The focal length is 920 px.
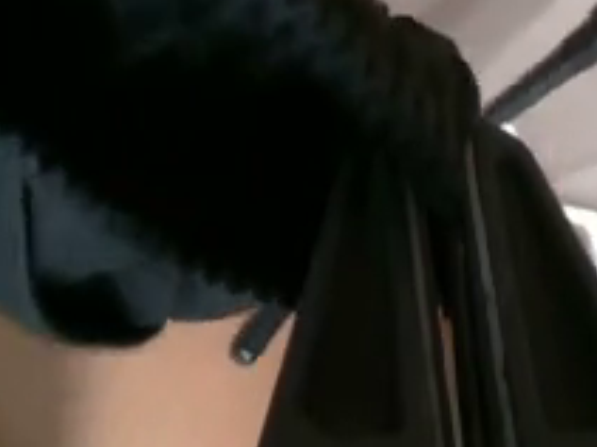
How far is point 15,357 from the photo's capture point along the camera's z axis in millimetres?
1149

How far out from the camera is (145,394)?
1.174 m

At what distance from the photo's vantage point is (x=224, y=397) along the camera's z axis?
1.196 meters

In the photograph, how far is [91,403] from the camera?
115.7 cm

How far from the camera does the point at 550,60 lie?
60.3 centimetres
